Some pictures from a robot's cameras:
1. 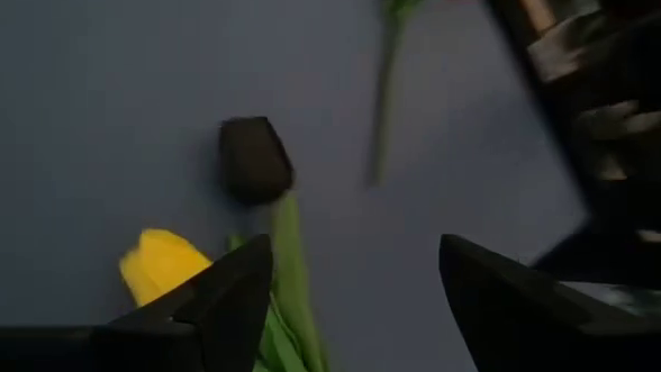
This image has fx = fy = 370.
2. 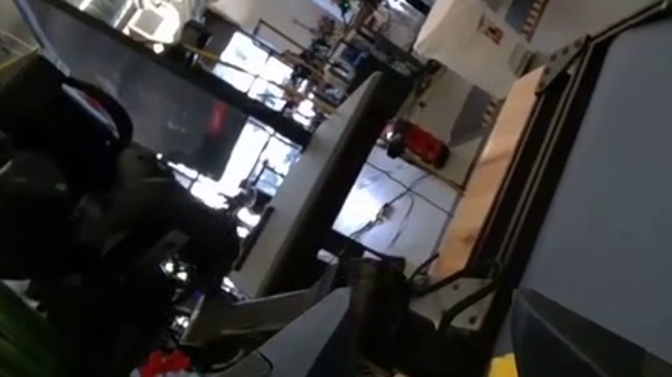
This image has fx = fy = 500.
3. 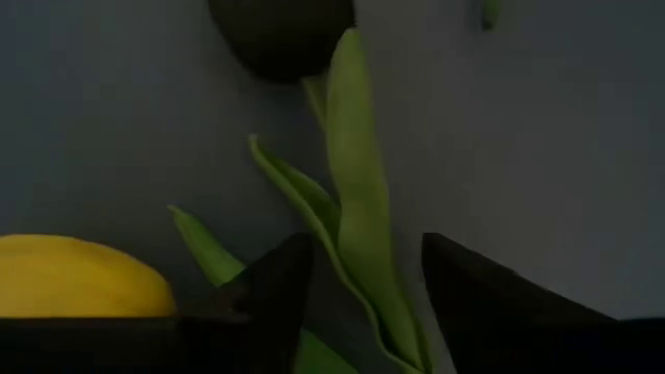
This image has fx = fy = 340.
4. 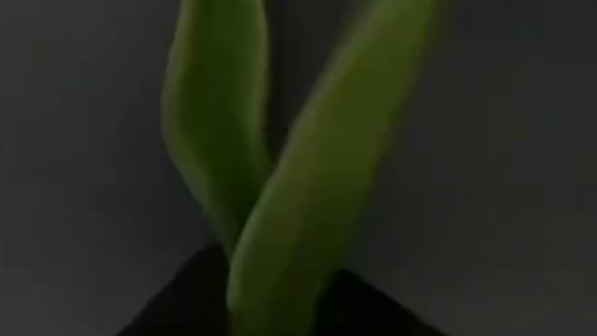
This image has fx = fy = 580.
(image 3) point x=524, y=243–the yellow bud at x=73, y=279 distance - 13cm
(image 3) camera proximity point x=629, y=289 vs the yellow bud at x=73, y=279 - the yellow bud at x=73, y=279
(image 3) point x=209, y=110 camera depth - 9cm
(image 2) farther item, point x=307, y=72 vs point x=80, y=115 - point x=307, y=72
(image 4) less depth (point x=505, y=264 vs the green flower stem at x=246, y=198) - the green flower stem at x=246, y=198
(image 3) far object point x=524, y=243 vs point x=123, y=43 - point x=524, y=243
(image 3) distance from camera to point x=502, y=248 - 12cm
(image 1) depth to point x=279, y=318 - 18cm
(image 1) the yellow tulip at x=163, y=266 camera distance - 14cm
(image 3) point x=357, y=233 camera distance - 9cm
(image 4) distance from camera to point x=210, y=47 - 9cm
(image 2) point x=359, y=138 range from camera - 88cm
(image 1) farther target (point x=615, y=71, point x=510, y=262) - point x=615, y=71
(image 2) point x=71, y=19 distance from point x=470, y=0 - 238cm
